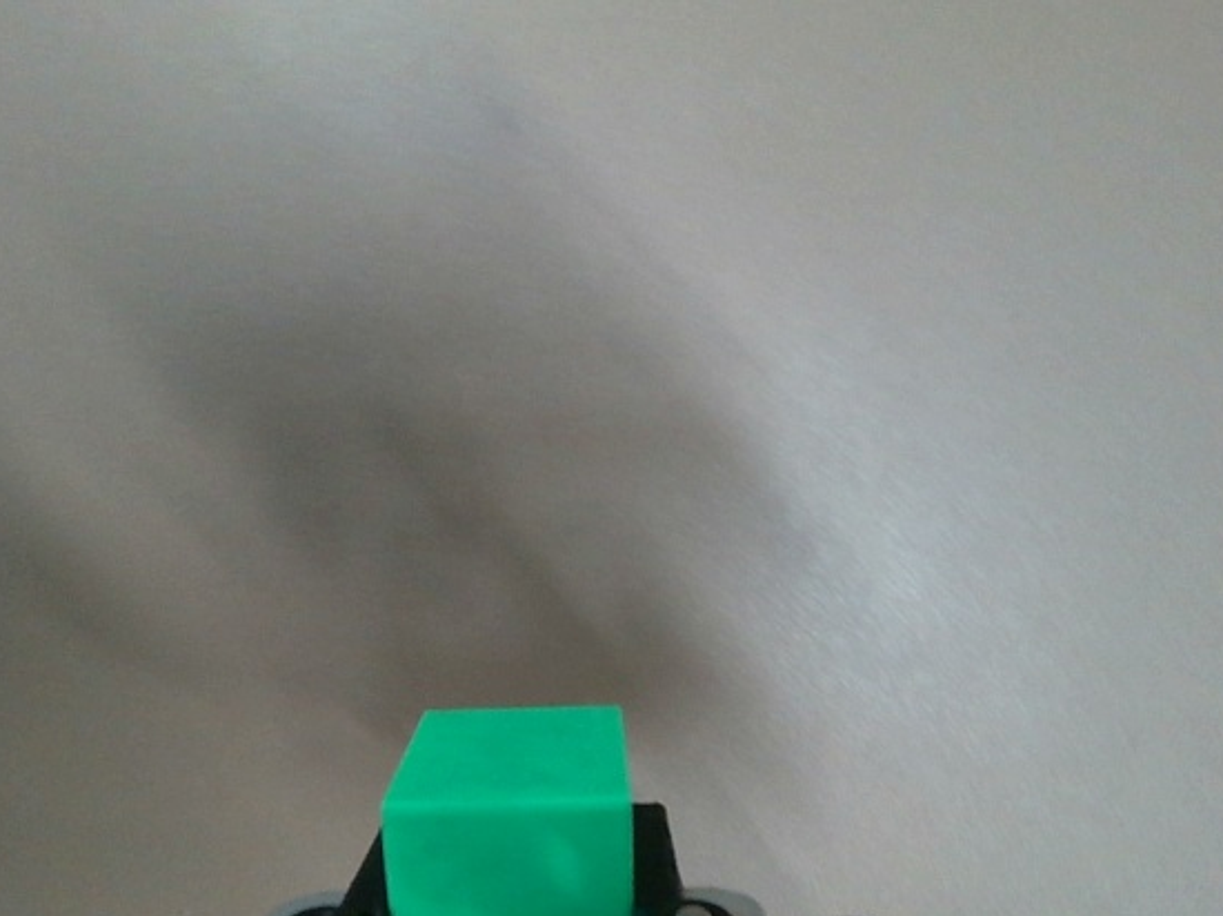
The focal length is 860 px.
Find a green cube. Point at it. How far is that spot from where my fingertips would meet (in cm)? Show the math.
Where the fingertips would meet: pixel (527, 850), depth: about 16.4 cm
Green cube: pixel (505, 812), depth: about 11.7 cm
Ahead = object depth - fingertip depth = 11.7 - 16.4 = -4.7 cm
Right of the fingertips: about 0.0 cm
Down from the fingertips: about -2.2 cm
Straight-line distance = sqrt(ahead^2 + right^2 + down^2) = sqrt((-4.7)^2 + 0.0^2 + (-2.2)^2) = 5.2 cm
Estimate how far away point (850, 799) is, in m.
0.20
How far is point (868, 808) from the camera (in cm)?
19.6
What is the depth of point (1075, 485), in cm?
18.4
